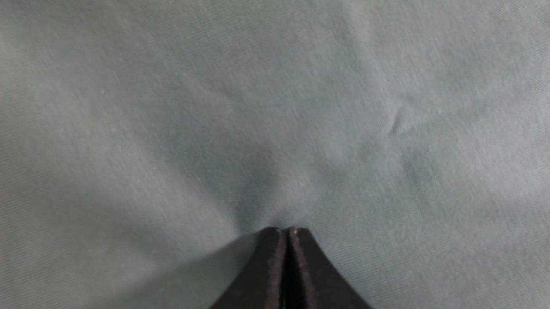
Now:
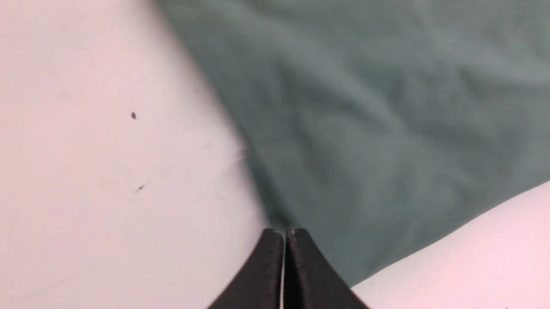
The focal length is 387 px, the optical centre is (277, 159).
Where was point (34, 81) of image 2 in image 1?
out of view
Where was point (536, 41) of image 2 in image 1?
out of view
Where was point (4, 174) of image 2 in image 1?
out of view
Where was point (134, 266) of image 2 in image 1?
out of view
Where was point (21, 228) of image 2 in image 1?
out of view
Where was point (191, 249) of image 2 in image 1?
out of view
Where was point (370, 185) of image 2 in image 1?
out of view
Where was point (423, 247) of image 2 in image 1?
out of view
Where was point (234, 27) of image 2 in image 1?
out of view
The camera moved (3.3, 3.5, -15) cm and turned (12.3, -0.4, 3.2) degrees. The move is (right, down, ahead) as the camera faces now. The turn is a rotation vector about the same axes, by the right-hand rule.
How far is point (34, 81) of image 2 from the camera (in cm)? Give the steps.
In image 1: out of view, so can't triangulate
Estimated depth ≈ 24.8 cm
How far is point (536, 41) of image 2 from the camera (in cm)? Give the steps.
In image 1: out of view, so can't triangulate
Estimated depth ≈ 26.8 cm
